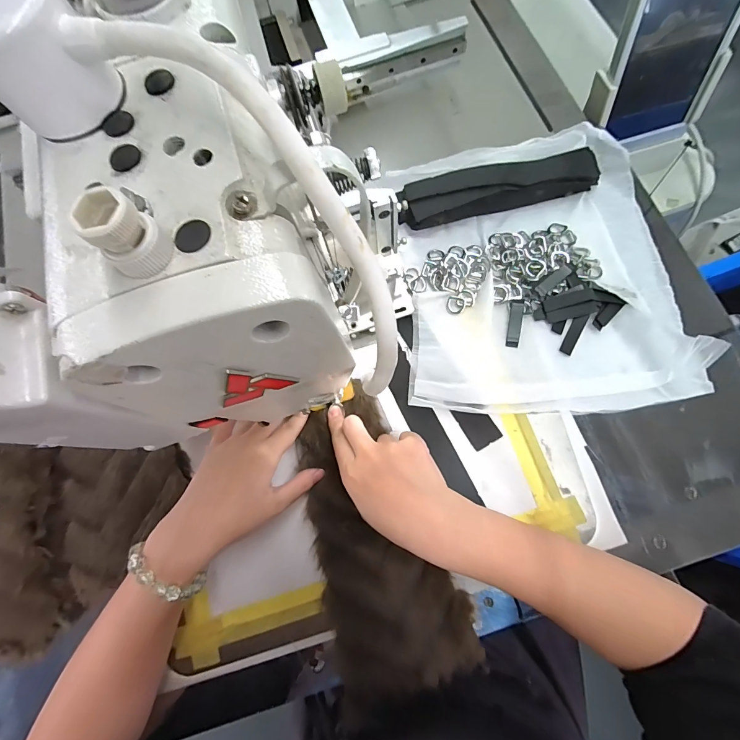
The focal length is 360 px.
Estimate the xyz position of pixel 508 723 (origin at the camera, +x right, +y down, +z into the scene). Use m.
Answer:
(0.116, 0.295, 0.299)

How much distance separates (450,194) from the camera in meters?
0.380

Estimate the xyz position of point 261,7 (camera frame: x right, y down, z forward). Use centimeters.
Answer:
(-15.0, -50.3, 49.6)

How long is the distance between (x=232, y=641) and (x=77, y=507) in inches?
7.49

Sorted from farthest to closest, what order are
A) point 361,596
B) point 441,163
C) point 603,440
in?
point 441,163, point 603,440, point 361,596

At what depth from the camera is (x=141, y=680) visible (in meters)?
0.257

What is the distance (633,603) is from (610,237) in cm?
34.6

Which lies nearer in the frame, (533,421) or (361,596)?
(361,596)

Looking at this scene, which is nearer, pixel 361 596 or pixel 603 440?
pixel 361 596

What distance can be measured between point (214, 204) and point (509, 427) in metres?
0.315

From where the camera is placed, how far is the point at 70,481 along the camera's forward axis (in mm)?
346

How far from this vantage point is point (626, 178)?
0.399 meters

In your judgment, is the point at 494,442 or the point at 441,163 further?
the point at 441,163

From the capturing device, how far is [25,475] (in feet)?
1.090

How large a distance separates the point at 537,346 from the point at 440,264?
0.440 ft

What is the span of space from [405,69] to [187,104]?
0.409 meters

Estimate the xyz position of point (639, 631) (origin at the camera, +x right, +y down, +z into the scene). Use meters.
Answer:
(0.185, 0.179, 0.245)

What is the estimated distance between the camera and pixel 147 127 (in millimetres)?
135

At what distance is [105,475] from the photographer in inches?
13.32

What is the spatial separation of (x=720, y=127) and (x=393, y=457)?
2129mm

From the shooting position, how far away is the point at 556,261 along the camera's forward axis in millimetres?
375

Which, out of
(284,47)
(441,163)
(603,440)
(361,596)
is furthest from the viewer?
(284,47)

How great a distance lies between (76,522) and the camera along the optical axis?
0.332 meters
